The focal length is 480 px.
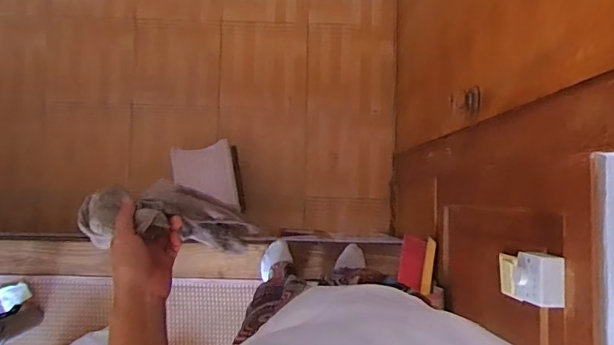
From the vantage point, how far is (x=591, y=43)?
2.544 ft

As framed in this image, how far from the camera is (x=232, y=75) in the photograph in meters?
2.058

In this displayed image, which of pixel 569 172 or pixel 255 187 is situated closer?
pixel 569 172

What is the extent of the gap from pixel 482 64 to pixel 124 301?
1000 millimetres

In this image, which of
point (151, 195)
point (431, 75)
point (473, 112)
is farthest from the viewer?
point (431, 75)

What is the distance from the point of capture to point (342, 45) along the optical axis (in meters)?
2.081

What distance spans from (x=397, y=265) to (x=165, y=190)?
0.988m

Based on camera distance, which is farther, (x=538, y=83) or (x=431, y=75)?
(x=431, y=75)

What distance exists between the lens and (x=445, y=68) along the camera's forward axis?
55.72 inches

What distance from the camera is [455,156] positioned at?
1361 mm

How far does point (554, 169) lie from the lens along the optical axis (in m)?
0.847

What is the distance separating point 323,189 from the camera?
2009mm

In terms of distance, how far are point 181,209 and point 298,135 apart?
56.36 inches

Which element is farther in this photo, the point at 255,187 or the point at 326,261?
the point at 255,187

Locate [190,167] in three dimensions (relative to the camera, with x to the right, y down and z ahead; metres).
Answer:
(-0.414, -0.018, 1.679)

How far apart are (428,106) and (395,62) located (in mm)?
541

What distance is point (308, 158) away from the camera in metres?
2.020

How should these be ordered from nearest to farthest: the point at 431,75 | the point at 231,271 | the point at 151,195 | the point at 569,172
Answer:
the point at 151,195
the point at 569,172
the point at 231,271
the point at 431,75

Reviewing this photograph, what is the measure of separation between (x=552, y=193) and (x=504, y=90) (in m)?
0.296

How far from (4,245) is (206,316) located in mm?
668

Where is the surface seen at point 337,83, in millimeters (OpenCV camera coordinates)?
(128, -377, 2032)

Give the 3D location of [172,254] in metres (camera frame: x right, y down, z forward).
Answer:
(-0.174, 0.106, 0.611)

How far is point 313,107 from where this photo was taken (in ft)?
6.638
